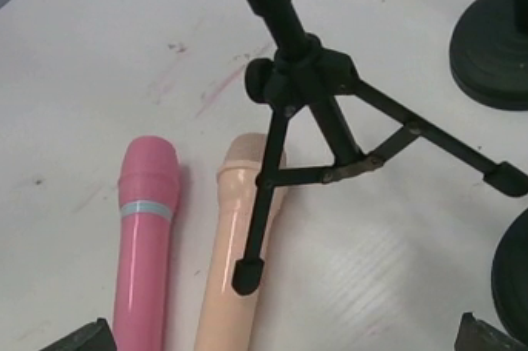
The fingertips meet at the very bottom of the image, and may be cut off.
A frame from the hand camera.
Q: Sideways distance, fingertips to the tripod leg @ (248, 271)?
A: Left 2.6 cm.
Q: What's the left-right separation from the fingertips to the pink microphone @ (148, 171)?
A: Left 10.9 cm.
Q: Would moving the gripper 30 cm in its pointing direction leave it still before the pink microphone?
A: No.
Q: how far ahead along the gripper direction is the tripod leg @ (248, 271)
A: Approx. 12.4 cm.
